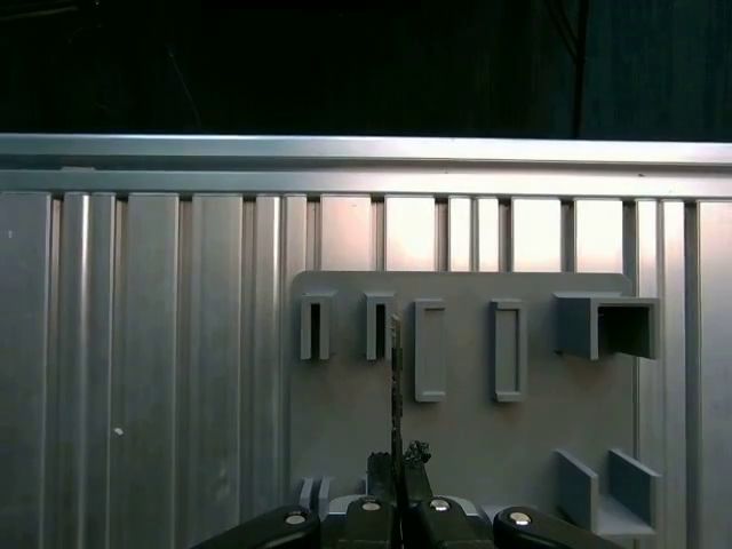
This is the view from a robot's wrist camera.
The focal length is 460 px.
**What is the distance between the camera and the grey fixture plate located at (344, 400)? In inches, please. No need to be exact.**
11

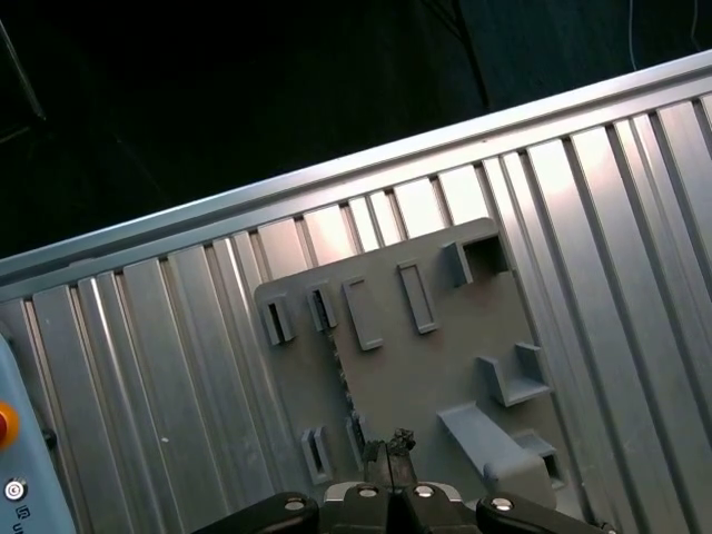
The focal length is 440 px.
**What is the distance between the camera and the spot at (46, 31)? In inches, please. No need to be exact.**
46

